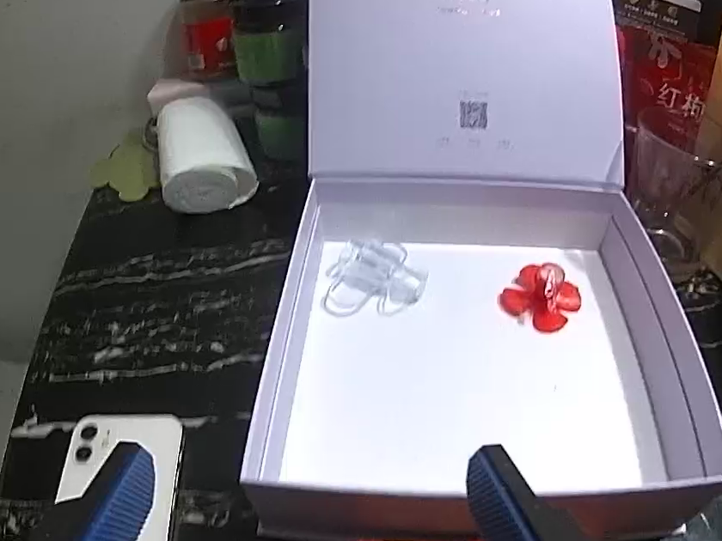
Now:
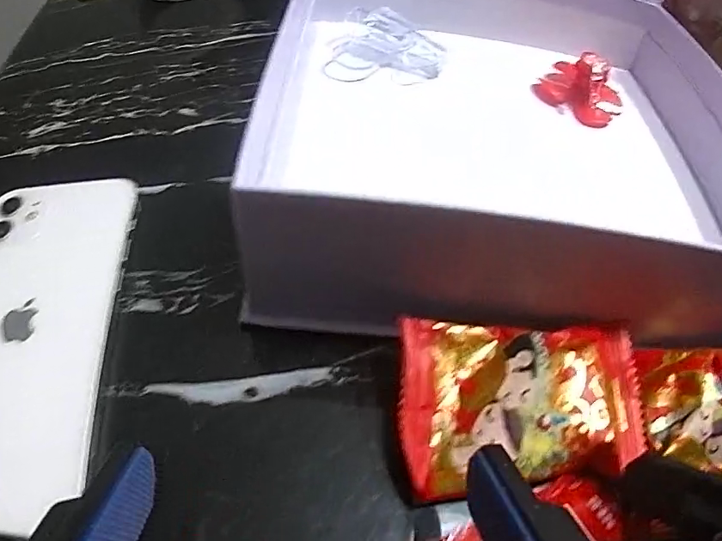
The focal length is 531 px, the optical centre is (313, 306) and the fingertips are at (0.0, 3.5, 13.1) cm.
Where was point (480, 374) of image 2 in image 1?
out of view
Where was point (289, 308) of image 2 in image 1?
[289, 526]
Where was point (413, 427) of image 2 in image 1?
out of view
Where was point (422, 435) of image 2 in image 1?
out of view
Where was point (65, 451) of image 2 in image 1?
out of view
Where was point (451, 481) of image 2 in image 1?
out of view
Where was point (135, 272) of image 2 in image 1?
[184, 492]
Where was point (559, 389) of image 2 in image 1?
out of view
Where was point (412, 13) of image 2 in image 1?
[398, 235]
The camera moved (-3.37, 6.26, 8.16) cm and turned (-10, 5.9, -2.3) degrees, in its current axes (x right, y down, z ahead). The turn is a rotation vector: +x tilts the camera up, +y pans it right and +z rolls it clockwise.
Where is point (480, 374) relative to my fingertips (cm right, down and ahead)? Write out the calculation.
In image 1: out of view, so can't triangulate
Depth ≈ 15.3 cm
Right of the camera ≈ 5.0 cm
Down from the camera ≈ 2.0 cm
Offset = (right, down, depth) − fingertips = (5.0, 2.0, 15.3) − (0.0, 3.5, 13.1) = (5.0, -1.5, 2.2) cm
Is that point where the fingertips would close? no
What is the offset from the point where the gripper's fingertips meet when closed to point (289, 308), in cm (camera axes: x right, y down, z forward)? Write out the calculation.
In image 1: (289, 526)
Lens distortion: too large to triangulate
Depth ≈ 16.9 cm
Right of the camera = (x − centre x) × depth / focal length = (289 − 313) × 16.9 / 531 = -0.8 cm
Down from the camera = (y − centre y) × depth / focal length = (308 − 306) × 16.9 / 531 = 0.1 cm
Offset = (right, down, depth) − fingertips = (-0.8, 0.1, 16.9) − (0.0, 3.5, 13.1) = (-0.8, -3.4, 3.8) cm
Is that point where the fingertips would close? no
